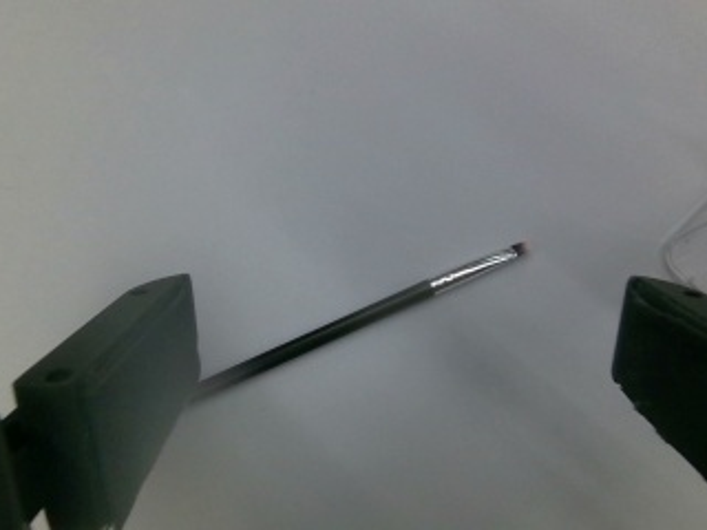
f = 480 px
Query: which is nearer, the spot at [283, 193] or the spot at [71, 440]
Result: The spot at [71, 440] is in front.
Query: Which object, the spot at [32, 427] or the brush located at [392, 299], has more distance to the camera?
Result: The more distant is the brush located at [392, 299].
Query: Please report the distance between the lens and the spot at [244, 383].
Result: The spot at [244, 383] sits about 15.9 cm away.
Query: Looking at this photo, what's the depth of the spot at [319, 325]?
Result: Somewhere near 16.2 cm.
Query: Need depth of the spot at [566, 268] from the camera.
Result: Looks like 15.8 cm.
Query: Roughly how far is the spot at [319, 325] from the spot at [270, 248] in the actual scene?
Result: Best guess: 3.3 cm.
